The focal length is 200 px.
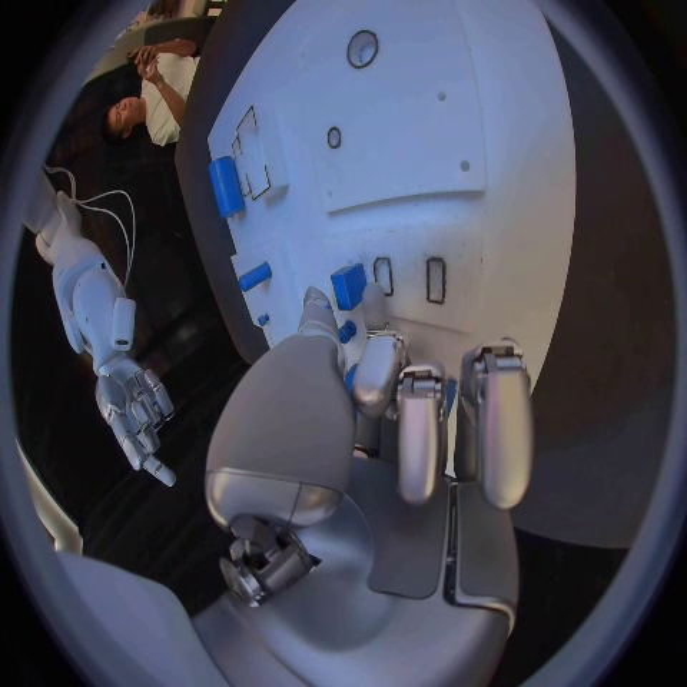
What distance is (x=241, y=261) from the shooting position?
0.820 feet

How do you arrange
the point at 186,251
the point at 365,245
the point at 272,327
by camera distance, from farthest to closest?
the point at 186,251 → the point at 272,327 → the point at 365,245

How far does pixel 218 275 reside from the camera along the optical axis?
38.8 cm

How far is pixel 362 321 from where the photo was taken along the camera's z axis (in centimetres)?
17.2

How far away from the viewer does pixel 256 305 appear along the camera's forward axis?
0.268 m

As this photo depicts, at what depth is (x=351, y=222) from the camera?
0.133 metres

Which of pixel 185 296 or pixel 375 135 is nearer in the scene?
pixel 375 135

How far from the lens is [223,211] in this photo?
0.183 metres

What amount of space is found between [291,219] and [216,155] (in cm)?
18.4

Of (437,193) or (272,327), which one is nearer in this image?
(437,193)

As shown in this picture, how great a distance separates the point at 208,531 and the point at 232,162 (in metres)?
0.751

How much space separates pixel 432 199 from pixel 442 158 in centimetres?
2.1

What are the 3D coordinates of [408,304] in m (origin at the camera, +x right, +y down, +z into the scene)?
(0.042, -0.022, 0.127)

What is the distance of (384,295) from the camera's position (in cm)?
13.1

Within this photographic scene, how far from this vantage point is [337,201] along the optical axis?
12.4cm

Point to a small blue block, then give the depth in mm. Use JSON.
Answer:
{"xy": [348, 282], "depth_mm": 125}

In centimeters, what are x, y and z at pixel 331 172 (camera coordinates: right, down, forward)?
(-1.1, -9.6, 11.6)

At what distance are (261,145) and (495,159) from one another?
0.573 ft
